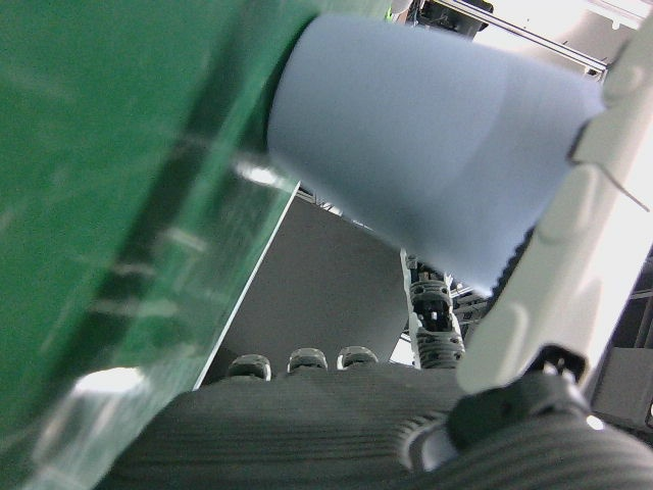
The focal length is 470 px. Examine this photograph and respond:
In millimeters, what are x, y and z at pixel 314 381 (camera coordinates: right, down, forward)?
(-3, 28, 99)

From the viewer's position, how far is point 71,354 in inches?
3.20

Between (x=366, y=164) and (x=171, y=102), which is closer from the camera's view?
(x=171, y=102)

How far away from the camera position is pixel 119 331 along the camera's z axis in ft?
0.323

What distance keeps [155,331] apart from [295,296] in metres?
0.449

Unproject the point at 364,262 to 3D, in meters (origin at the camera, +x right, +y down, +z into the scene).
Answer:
(0.043, 0.017, 0.554)

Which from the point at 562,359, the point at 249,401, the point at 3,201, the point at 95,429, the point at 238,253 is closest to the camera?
the point at 3,201

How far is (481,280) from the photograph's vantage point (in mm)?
117

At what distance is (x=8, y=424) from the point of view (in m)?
0.072

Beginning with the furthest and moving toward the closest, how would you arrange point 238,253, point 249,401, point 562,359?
point 238,253 → point 249,401 → point 562,359

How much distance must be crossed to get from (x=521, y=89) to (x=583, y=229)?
0.048m

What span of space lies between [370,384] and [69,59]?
0.249 feet

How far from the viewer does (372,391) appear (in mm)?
93

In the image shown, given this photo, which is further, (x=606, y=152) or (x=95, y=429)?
(x=95, y=429)

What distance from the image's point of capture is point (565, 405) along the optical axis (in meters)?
0.064

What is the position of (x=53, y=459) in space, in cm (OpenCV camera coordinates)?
(-5.6, 4.3, 9.6)

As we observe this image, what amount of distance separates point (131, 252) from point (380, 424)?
5.4 cm

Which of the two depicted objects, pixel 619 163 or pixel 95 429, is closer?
pixel 619 163

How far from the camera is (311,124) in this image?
12.1cm

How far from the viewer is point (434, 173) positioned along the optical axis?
0.356 feet

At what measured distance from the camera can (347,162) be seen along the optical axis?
119mm

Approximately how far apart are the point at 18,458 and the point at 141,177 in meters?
0.053
